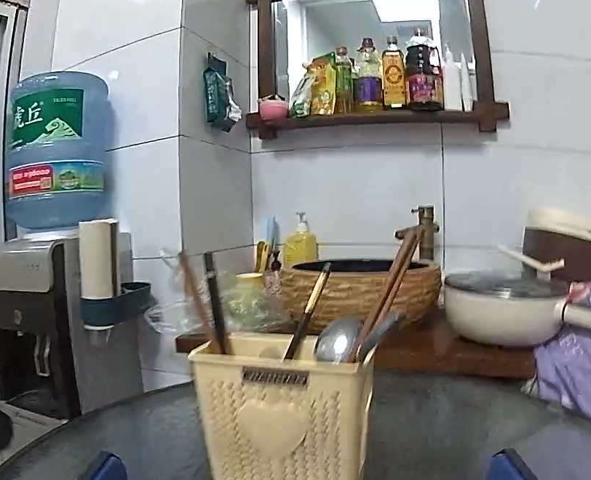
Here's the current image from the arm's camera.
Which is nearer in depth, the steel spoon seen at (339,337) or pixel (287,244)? The steel spoon seen at (339,337).
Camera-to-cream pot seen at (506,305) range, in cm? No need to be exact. Around 78 cm.
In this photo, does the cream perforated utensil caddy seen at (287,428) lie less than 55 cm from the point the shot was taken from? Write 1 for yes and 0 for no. 1
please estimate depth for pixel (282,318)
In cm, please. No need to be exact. Around 103 cm.
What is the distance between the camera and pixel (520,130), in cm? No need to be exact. Around 116 cm.
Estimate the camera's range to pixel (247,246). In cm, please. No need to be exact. Around 140 cm.
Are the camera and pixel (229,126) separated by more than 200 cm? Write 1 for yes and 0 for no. 0
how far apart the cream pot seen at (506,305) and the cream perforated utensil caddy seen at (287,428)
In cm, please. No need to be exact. Around 62 cm.
